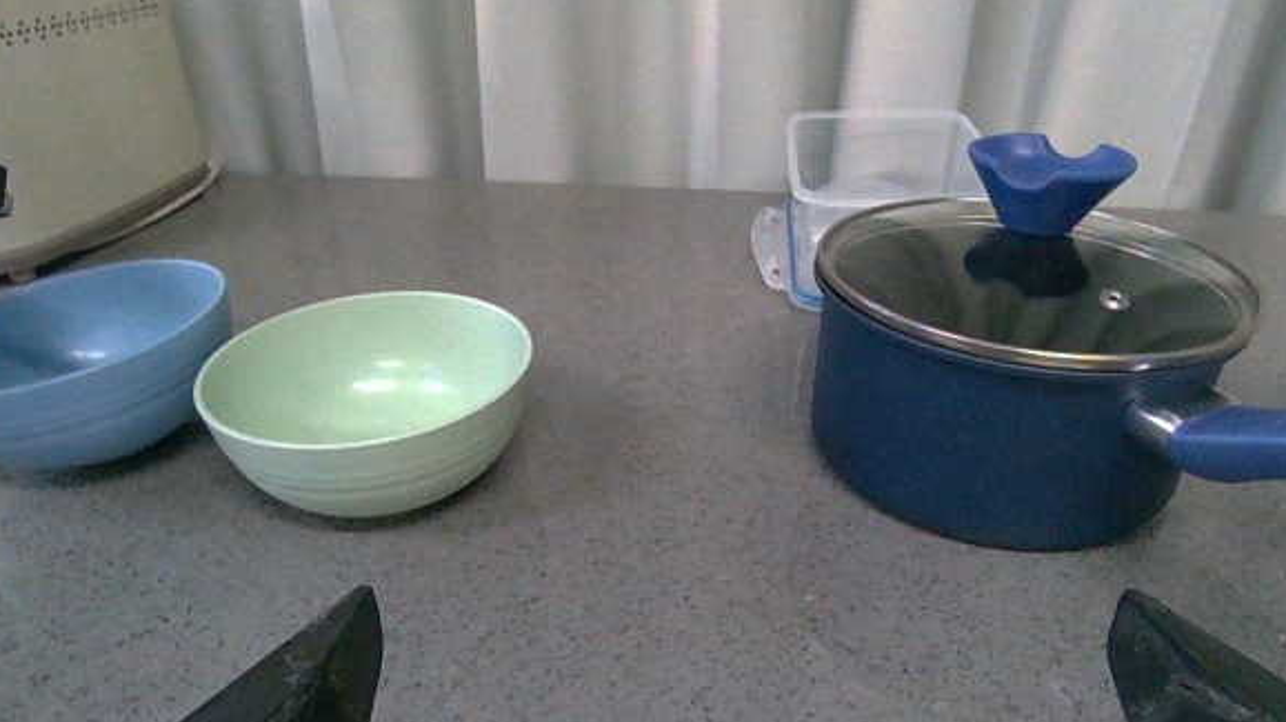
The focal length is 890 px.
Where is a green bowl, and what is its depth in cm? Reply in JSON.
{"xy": [369, 403], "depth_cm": 42.3}
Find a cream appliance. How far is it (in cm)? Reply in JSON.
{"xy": [69, 81], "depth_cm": 60.4}
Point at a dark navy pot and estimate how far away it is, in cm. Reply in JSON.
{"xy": [1020, 392], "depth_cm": 30.7}
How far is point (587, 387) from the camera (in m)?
0.461
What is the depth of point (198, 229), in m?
0.671
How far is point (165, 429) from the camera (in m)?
0.375
